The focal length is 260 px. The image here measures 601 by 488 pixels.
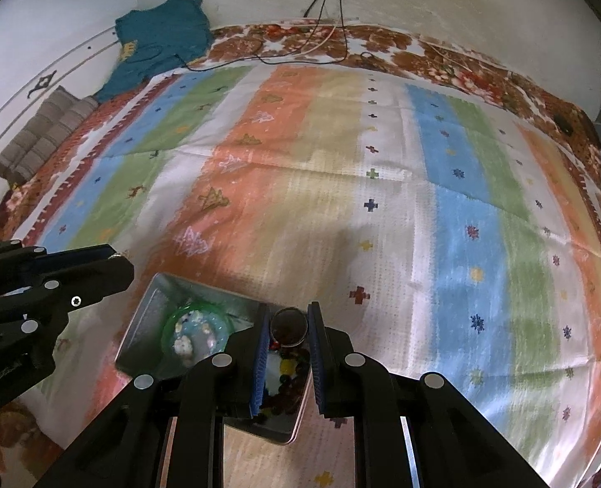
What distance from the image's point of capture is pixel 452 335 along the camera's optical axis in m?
0.210

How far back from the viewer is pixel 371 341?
0.206 metres

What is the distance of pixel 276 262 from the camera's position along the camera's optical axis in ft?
0.857

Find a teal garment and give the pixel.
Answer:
(160,37)

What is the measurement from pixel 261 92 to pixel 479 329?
0.536 m

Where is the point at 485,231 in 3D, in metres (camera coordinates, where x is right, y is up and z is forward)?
(0.243, 0.019, 0.273)

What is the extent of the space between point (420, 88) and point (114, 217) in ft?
2.241

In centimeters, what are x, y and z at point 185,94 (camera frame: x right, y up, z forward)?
(-26.8, 35.6, 48.9)

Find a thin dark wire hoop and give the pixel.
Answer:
[289,327]

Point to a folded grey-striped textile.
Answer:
[37,133]

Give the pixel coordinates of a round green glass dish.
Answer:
[193, 333]

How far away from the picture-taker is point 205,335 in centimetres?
21.4

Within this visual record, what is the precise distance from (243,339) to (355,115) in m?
0.425

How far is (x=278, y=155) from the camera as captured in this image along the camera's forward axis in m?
0.346

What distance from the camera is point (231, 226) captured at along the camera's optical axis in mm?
285

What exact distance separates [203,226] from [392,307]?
0.728 ft

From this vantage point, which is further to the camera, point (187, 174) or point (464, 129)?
point (464, 129)

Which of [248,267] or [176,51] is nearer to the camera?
[248,267]

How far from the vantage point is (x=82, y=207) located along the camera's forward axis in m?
0.312

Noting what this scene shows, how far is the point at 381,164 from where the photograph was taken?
33.0 cm

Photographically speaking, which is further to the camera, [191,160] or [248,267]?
[191,160]
